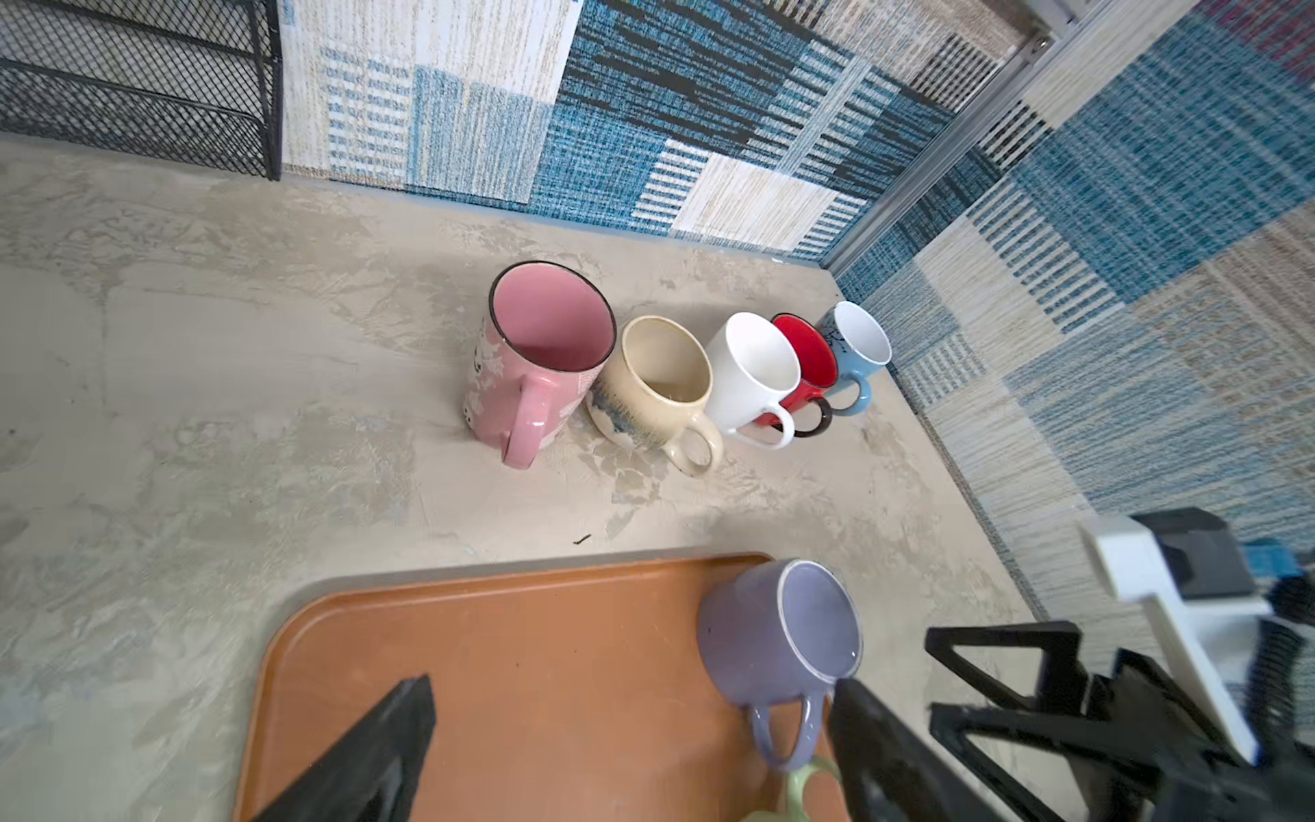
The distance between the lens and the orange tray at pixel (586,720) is 30 cm.
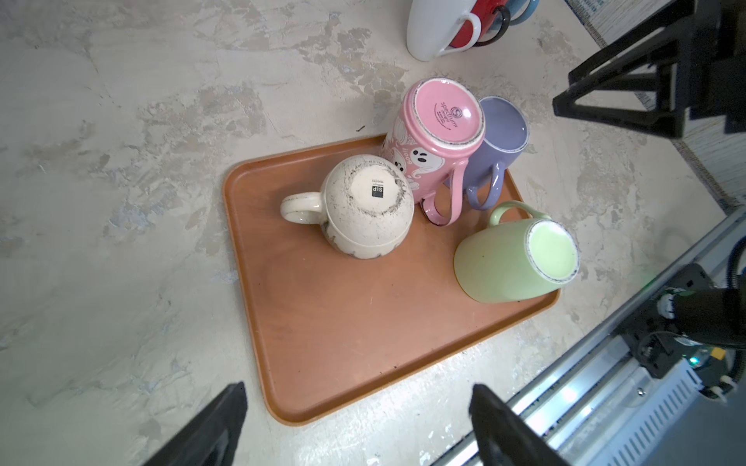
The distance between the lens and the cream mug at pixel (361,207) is 23 cm.
